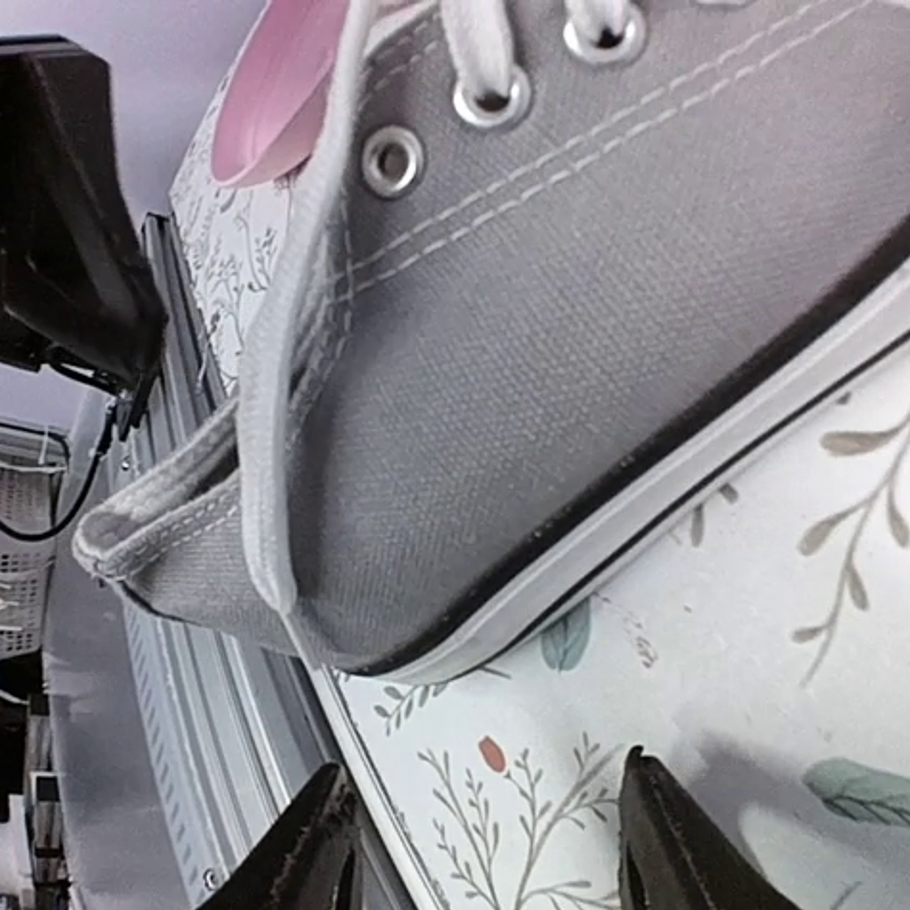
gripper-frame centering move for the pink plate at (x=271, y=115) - 0.11 m to the left, then 0.12 m up.
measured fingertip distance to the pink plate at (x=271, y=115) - 0.34 m.
